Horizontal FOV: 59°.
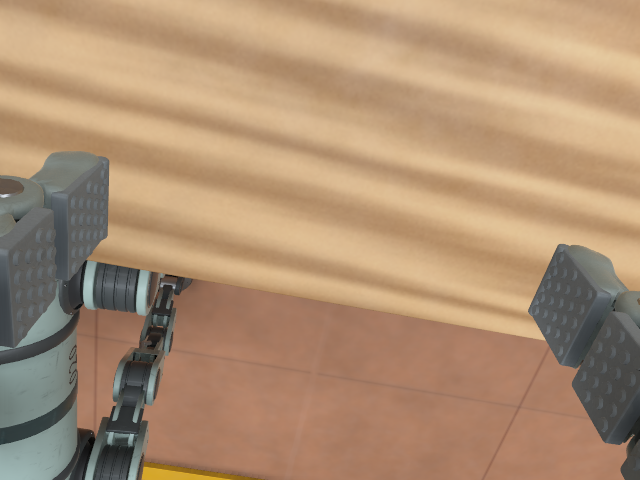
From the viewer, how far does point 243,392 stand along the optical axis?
159.2cm

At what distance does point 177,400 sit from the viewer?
1.61 meters

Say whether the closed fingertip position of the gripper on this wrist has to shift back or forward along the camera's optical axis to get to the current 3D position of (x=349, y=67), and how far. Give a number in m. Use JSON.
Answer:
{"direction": "forward", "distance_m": 0.251}

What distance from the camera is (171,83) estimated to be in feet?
1.34

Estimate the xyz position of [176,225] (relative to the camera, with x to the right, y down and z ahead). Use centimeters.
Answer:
(-11.7, -1.2, 46.3)

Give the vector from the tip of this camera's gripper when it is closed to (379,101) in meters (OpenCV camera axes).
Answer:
(0.040, -0.100, 0.262)

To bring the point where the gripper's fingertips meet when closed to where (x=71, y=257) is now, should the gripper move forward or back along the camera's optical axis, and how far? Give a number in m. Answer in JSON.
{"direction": "back", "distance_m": 0.022}

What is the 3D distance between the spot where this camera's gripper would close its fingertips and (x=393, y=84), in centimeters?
28.3

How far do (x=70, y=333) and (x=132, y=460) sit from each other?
28.5cm

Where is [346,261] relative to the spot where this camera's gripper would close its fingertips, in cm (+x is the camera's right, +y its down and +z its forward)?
(1.9, 1.8, 32.7)

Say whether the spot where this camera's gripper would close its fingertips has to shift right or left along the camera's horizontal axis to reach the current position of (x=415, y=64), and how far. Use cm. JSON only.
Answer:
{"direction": "right", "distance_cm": 6.4}

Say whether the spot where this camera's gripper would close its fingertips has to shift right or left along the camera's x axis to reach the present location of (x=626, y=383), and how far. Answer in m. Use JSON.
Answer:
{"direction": "right", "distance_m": 0.058}

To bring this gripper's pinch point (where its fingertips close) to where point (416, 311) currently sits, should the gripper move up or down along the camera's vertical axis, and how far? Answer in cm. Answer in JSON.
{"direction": "down", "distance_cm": 6.3}

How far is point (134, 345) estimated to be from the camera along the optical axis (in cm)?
151.8

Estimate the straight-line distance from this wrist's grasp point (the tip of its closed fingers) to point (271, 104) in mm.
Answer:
284

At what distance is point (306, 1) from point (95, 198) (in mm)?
290

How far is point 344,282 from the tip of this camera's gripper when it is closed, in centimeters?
33.9

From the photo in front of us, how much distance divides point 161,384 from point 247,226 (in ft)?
4.12

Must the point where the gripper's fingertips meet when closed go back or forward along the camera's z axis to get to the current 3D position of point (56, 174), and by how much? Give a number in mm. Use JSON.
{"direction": "back", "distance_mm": 25}

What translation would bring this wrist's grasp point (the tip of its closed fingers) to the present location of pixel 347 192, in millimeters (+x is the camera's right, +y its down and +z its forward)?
(18, -37, 296)
